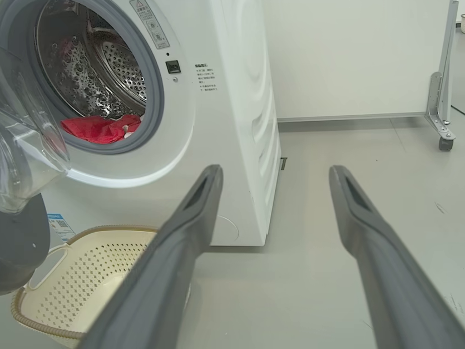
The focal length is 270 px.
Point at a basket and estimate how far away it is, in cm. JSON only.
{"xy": [82, 276], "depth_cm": 56.3}
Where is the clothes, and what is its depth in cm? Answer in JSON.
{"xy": [100, 128], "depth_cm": 58.4}
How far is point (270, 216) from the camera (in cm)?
69.5
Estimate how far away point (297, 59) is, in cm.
93.7
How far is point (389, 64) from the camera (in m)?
0.905
